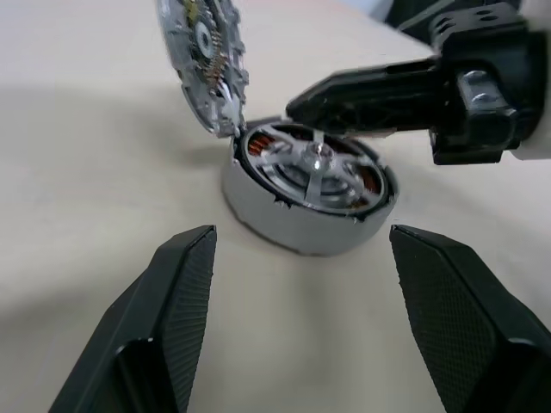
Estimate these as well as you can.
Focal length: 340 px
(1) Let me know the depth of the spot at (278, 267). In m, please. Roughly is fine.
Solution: About 0.16 m
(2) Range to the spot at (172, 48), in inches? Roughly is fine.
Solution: About 5 in
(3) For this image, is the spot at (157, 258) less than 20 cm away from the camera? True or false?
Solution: True
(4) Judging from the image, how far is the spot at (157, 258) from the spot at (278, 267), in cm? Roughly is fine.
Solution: About 9 cm
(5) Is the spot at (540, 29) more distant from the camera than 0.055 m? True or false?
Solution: True
